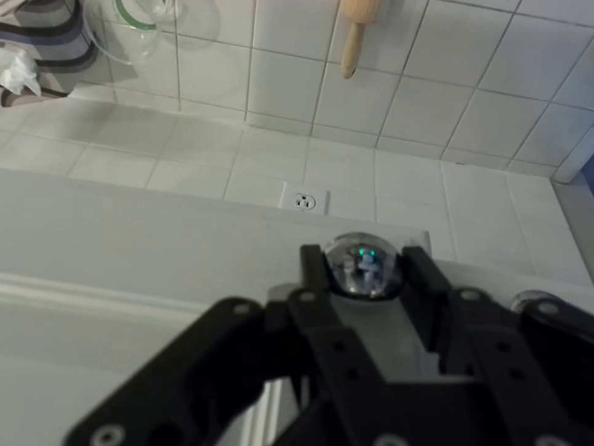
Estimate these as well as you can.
[request] Depth estimate for the round silver knob @ (362, 272), please. I need it in centimeters. Number only.
[reply] 16.8
[request] What's the length of the vector from pixel (564, 168) to the round silver knob @ (362, 272)? I need it in centimeters. Number only.
[reply] 74.8
[request] If I'm looking through this camera, how far away is pixel (564, 168)? I need it in centimeters. Number only.
[reply] 77.4
[request] How far do you reckon pixel (244, 92) is from pixel (538, 400)? I need it in centimeters. Number only.
[reply] 70.1
